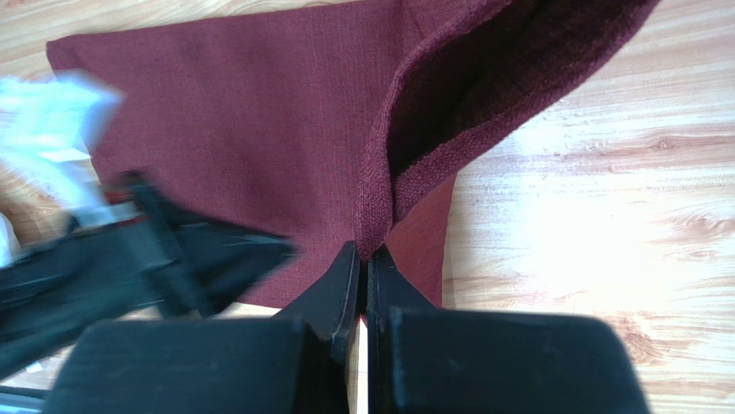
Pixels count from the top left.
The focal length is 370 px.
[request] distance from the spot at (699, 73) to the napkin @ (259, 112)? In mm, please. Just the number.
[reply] 287
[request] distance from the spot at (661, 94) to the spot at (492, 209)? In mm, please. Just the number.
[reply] 119
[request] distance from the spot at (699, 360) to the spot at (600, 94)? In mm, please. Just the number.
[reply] 205
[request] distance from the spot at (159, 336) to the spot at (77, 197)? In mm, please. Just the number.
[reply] 199
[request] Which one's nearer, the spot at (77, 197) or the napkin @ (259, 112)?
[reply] spot at (77, 197)
